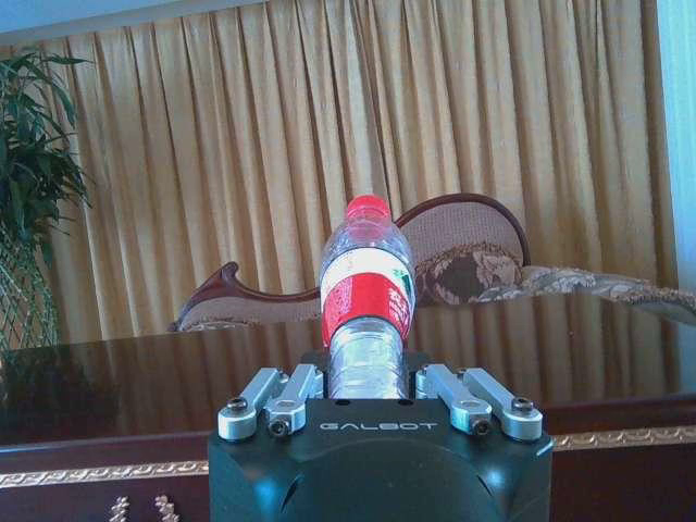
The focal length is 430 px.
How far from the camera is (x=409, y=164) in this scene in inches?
96.11

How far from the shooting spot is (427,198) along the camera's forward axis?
96.74 inches

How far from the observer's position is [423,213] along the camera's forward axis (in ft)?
6.286

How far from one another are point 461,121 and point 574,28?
2.461ft

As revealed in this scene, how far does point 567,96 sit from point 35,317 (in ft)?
9.778

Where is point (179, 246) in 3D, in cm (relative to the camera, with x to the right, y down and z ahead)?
(-98.9, -10.3, 257.2)

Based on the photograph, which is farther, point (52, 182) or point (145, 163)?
point (145, 163)

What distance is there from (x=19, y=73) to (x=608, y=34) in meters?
3.006

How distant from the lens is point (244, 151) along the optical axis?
2482mm

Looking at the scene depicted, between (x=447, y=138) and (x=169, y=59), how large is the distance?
1685mm

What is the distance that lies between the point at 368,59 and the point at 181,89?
3.639ft

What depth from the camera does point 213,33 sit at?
2.451m

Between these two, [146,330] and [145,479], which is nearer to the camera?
[145,479]

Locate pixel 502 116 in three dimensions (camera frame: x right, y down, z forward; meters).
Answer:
(0.889, -0.817, 2.360)

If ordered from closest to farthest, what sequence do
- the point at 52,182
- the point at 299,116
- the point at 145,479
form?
the point at 145,479 < the point at 52,182 < the point at 299,116

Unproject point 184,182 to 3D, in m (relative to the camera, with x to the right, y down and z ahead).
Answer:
(-0.948, -0.485, 2.531)

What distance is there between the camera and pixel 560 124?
7.725 ft

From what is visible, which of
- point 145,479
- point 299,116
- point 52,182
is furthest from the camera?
point 299,116

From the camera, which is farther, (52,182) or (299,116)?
(299,116)

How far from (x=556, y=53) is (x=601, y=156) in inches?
24.24

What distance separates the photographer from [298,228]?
2.484 m

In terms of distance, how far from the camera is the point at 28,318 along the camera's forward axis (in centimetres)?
204.3

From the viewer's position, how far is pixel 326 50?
238.2 cm
